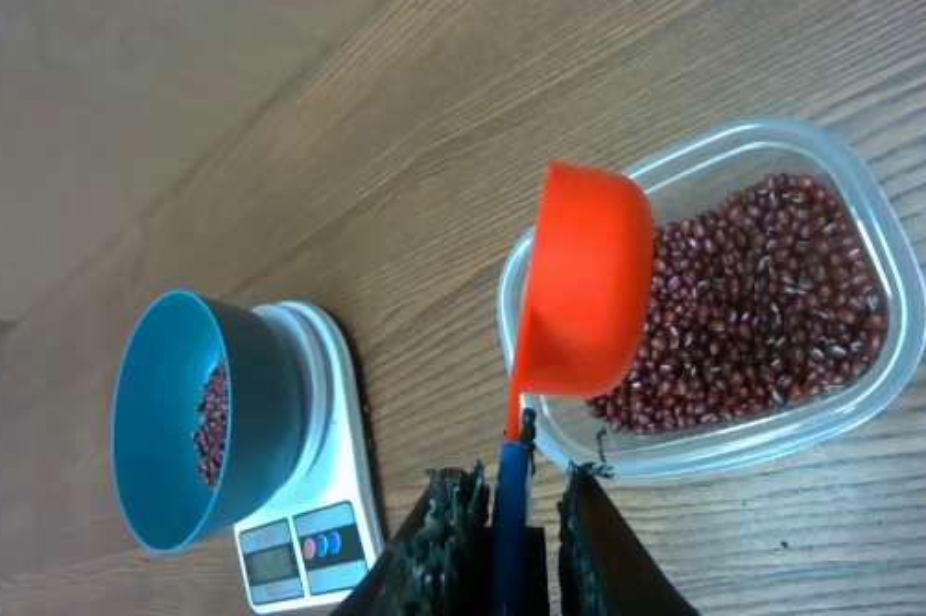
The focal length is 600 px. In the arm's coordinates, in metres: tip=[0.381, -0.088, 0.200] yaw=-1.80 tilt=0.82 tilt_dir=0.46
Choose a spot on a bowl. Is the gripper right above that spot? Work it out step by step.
Bowl: at (194, 331)
Where the gripper would land: (755, 438)
Error right in the image ≈ -0.406 m
Error up in the image ≈ 0.054 m
Image right, in the arm's axes = (cos(yaw), sin(yaw)) = (cos(-1.80), sin(-1.80)) = (-0.227, -0.974)
Image up, in the arm's axes = (-sin(yaw), cos(yaw)) = (0.974, -0.227)
Move = error right * image right + error up * image up = -0.406 * (-0.227, -0.974) + 0.054 * (0.974, -0.227) = (0.145, 0.383) m
Target = tip + move = (0.381, -0.088) + (0.145, 0.383) = (0.526, 0.295) m
Distance to move = sqrt(0.145^2 + 0.383^2) = 0.410 m
Lined up (within 0.02 m)? 0.410 >= 0.02, so no
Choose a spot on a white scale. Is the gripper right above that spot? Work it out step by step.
White scale: at (308, 539)
Where the gripper would land: (755, 438)
Error right in the image ≈ -0.320 m
Error up in the image ≈ -0.092 m
Image right, in the arm's axes = (cos(yaw), sin(yaw)) = (cos(-1.80), sin(-1.80)) = (-0.227, -0.974)
Image up, in the arm's axes = (-sin(yaw), cos(yaw)) = (0.974, -0.227)
Move = error right * image right + error up * image up = -0.320 * (-0.227, -0.974) + (-0.092) * (0.974, -0.227) = (-0.017, 0.333) m
Target = tip + move = (0.381, -0.088) + (-0.017, 0.333) = (0.364, 0.245) m
Distance to move = sqrt((-0.017)^2 + 0.333^2) = 0.333 m
Lined up (within 0.02 m)? 0.333 >= 0.02, so no
